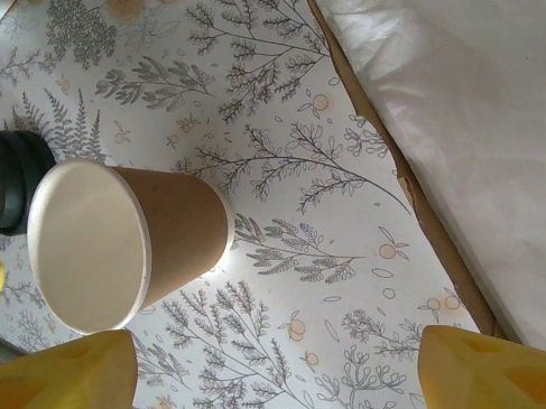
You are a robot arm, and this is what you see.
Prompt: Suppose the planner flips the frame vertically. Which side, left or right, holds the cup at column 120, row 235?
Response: Left.

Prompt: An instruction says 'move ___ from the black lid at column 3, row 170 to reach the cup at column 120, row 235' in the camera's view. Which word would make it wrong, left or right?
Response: Left.

